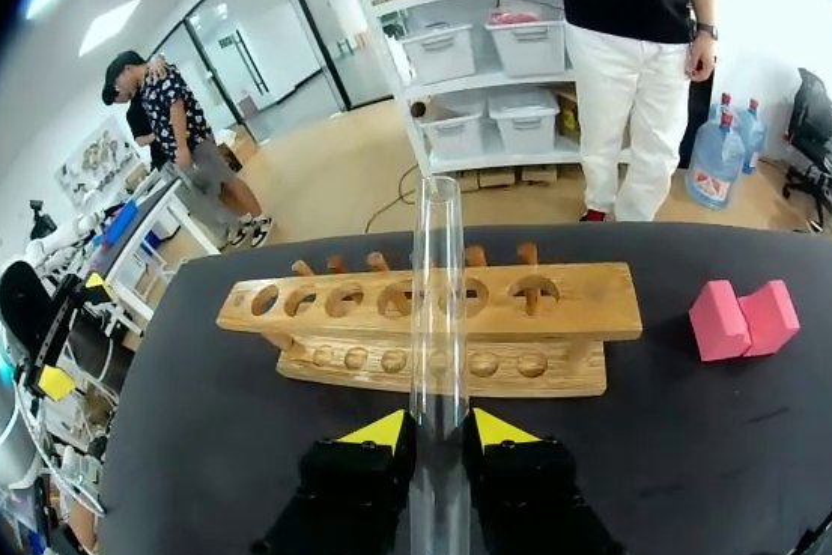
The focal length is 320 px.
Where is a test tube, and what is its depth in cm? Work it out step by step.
Position in the image: (435, 279)
Edges: (411, 416), (465, 416)
Span in pixels = 465 - 411 = 54 px
Actual span ≈ 1.8 cm
Depth = focal length · actual span / span in pixels = 320 · 1.8 / 54 = 10.7 cm
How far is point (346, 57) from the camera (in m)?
2.511
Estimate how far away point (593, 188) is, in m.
1.072
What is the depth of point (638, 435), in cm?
15.4
